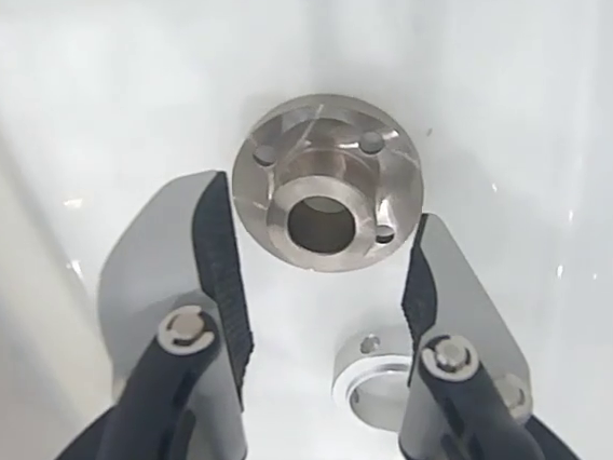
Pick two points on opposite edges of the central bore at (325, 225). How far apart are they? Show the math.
Actual size ≈ 1.8 cm
Opposite edges: (287, 225), (355, 225)
Apparent size = 355 − 287 = 68 px
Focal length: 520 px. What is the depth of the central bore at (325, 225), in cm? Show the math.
Depth = focal length × actual size / apparent size = 520 × 1.8 / 68 = 13.8 cm
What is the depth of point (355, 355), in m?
0.191
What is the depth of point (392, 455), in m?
0.238
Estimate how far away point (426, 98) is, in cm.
14.1
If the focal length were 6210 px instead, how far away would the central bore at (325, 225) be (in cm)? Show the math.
Depth = focal length × actual size / apparent size = 6210 × 1.8 / 68 = 164.4 cm
